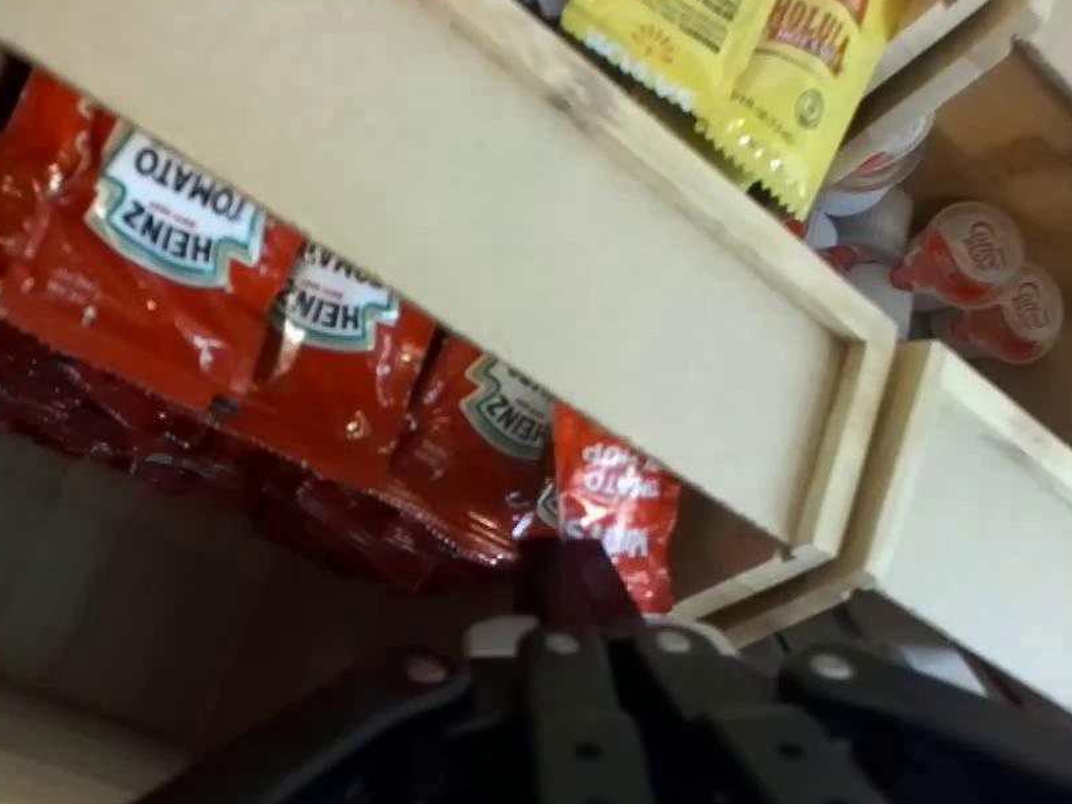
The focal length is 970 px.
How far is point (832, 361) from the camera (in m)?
0.173
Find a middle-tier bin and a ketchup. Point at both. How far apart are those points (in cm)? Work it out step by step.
Middle-tier bin: pixel (517, 228), depth ≈ 14.0 cm
Ketchup: pixel (335, 414), depth ≈ 15.7 cm
Offset in the image plane ≈ 3.8 cm
Depth offset = 15.7 - 14.0 = 1.7 cm
Distance = √(offset in the image plane² + depth offset²) = √(3.8² + 1.7²) = 4.2 cm
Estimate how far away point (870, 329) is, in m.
0.175
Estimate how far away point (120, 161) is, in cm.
12.4
